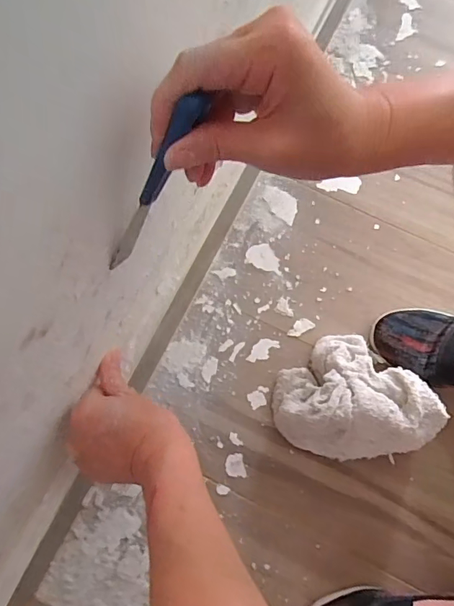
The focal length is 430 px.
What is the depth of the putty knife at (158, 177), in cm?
26.7
